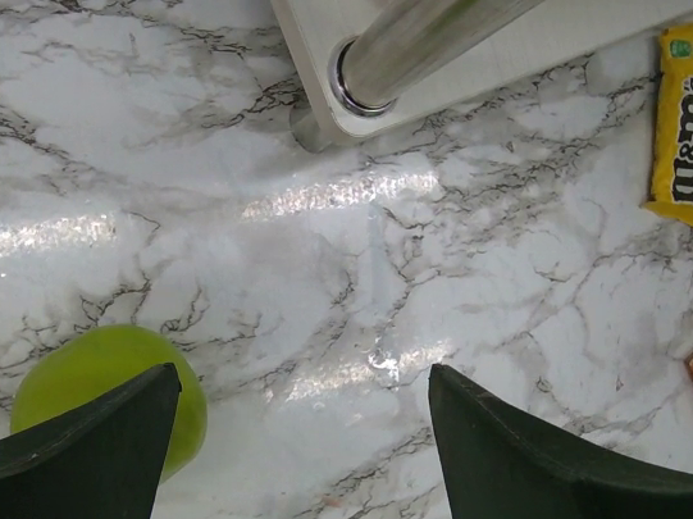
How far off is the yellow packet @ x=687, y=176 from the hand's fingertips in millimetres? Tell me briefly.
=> About 330mm straight-line.
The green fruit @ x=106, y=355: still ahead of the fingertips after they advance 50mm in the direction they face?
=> No.
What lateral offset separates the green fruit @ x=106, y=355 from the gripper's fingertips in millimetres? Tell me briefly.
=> Best guess: 73mm left.
